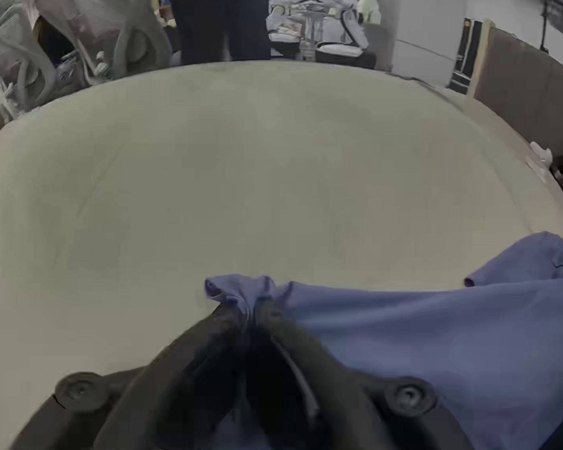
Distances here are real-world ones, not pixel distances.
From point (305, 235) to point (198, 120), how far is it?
21.0 cm

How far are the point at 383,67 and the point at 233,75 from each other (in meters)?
2.946

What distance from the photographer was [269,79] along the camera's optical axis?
0.383 m

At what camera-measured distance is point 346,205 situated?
0.176m

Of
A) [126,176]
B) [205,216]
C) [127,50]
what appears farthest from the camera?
[127,50]

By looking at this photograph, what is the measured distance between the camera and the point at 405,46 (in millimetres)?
1884

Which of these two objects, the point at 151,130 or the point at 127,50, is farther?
the point at 127,50

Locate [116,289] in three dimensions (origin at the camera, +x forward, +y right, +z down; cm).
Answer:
(11.2, -10.1, 4.3)

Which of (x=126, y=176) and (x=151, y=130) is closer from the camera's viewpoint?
(x=126, y=176)

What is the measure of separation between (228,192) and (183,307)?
3.77 inches

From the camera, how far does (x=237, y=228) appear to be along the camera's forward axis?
15.2 centimetres

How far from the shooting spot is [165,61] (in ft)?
2.147

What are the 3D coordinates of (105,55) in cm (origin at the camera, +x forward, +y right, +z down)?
(48.9, -62.5, -62.7)

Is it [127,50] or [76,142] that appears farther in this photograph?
[127,50]

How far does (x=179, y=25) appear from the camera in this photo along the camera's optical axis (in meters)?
0.432

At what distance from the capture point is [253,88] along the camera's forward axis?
1.117ft

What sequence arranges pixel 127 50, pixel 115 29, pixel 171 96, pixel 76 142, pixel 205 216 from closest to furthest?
pixel 205 216
pixel 76 142
pixel 171 96
pixel 115 29
pixel 127 50

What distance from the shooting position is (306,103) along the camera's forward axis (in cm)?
30.4

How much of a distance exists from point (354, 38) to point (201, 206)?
2900 millimetres

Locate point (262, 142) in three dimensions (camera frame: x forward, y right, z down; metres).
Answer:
(0.224, -0.018, -0.086)

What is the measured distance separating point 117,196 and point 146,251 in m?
0.074

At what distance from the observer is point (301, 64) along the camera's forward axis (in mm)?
497

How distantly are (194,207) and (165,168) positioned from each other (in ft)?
0.208
